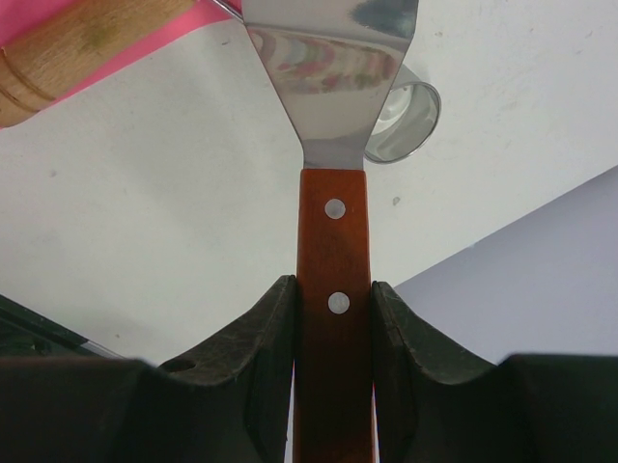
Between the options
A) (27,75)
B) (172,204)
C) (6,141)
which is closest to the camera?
(27,75)

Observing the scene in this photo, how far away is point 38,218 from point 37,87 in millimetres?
113

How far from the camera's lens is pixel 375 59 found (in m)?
0.144

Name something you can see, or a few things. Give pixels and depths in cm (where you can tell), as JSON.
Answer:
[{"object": "metal spatula", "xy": [332, 221], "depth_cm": 13.3}, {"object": "blade", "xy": [334, 59], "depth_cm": 14.2}, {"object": "metal ring cutter", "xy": [407, 121]}]

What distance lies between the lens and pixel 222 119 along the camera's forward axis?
0.286 m

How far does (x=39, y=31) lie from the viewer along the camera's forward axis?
200 mm

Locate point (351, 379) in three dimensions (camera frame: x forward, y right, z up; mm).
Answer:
(116, 12, -41)

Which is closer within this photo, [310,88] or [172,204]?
[310,88]

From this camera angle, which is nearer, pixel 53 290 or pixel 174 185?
pixel 174 185

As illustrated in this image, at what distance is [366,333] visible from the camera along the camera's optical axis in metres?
0.121

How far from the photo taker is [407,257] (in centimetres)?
52.6

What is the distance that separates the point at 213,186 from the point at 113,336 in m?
0.192

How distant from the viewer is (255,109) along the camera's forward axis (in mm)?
290

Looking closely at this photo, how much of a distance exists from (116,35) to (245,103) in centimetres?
9.5

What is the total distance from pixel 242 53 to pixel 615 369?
0.265m

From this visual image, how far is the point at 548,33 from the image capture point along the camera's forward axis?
34.2 centimetres

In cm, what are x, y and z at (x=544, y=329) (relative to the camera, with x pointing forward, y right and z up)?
(52.6, 30.9, -12.9)

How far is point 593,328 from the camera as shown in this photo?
0.510 m
